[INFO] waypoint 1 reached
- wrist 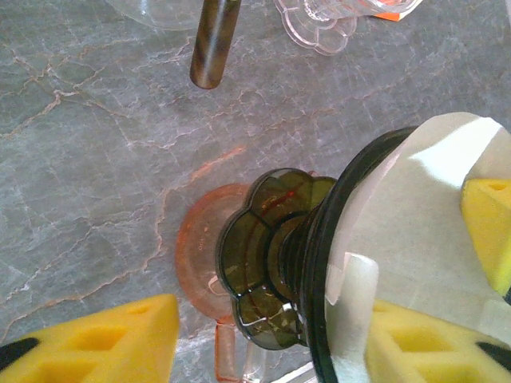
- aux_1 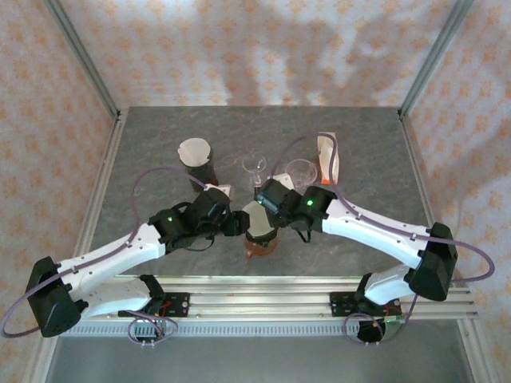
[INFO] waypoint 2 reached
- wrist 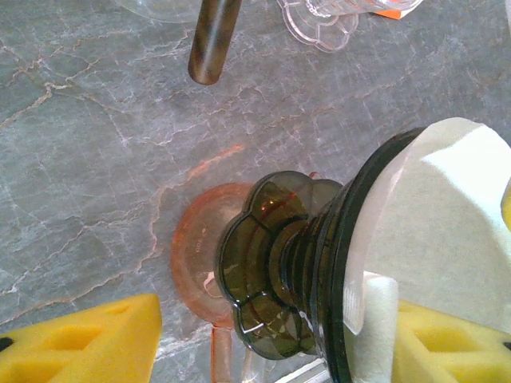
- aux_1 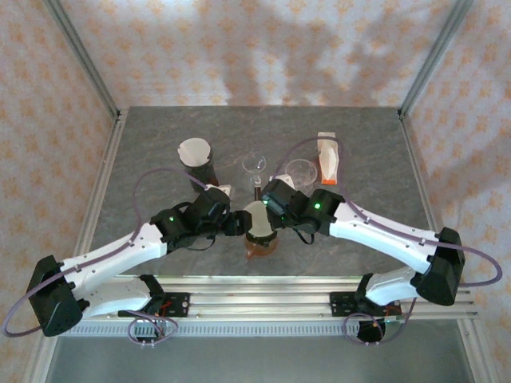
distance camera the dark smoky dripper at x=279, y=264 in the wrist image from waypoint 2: 15.0 centimeters
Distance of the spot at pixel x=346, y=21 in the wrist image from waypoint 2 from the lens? 31.2 centimeters
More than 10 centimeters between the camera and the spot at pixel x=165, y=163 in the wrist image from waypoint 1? yes
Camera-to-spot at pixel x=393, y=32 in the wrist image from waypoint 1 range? 37.0 centimeters
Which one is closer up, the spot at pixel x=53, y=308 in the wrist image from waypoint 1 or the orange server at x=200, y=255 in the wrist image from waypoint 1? the spot at pixel x=53, y=308 in the wrist image from waypoint 1
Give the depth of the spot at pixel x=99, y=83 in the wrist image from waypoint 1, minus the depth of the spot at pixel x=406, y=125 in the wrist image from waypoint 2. -14.4 centimeters
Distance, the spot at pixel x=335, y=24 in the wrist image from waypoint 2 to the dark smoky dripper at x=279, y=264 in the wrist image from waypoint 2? 26.0 centimeters
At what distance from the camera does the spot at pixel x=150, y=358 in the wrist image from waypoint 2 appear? 8.6 centimeters
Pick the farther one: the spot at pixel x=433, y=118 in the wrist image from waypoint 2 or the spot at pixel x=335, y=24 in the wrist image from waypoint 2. the spot at pixel x=433, y=118 in the wrist image from waypoint 2
